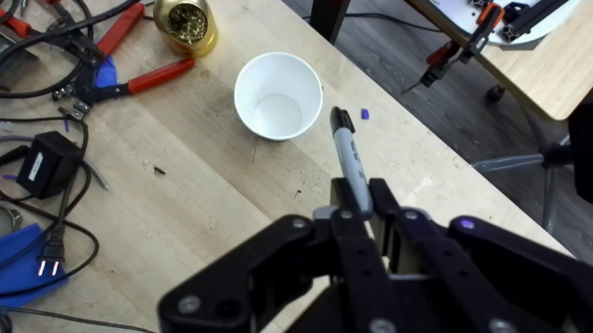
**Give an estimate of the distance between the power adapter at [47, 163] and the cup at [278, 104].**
Around 272 mm, point to point.

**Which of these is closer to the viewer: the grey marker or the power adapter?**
Going with the grey marker.

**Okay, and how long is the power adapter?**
It's about 76 mm long.

